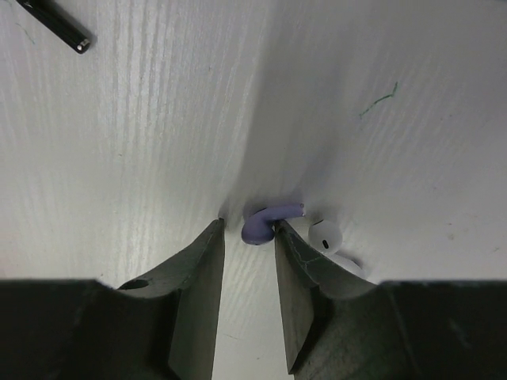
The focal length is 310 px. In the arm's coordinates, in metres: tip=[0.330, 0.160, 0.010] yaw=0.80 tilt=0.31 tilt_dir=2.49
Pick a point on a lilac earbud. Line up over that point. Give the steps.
Lilac earbud: at (257, 233)
Where the gripper would land: (249, 225)
Offset right in the picture ~ 0.005 m
Offset up in the picture ~ -0.001 m
Picture right, in the arm's axes = (cos(yaw), sin(yaw)) = (cos(0.80), sin(0.80)) = (0.697, 0.717)
Picture up, in the arm's axes = (-sin(yaw), cos(yaw)) = (-0.717, 0.697)
Move = offset right * picture right + offset up * picture up = 0.005 * (0.697, 0.717) + (-0.001) * (-0.717, 0.697) = (0.004, 0.003) m
Goal = tip + move = (0.330, 0.160) + (0.004, 0.003) = (0.334, 0.163) m
Distance to move = sqrt(0.004**2 + 0.003**2) = 0.005 m
Lined up already (within 0.02 m)? 0.005 < 0.02, so yes
